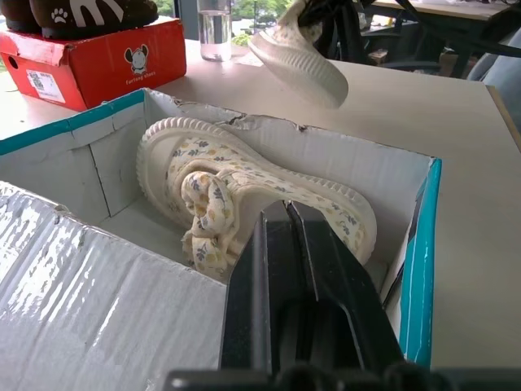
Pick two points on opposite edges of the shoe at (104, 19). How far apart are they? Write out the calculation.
Physical size: about 13.6 cm
Edges: (36, 19), (155, 19)
Size in the image = 155 - 36 = 119 px
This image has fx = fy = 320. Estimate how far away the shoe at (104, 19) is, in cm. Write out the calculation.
Depth = focal length * physical size / size in the image = 320 * 13.6 / 119 = 36.6 cm
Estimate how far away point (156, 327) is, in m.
0.102
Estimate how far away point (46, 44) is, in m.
0.359
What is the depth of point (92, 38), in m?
0.369
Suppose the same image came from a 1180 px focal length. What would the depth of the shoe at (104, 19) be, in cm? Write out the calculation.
Depth = focal length * physical size / size in the image = 1180 * 13.6 / 119 = 134.9 cm
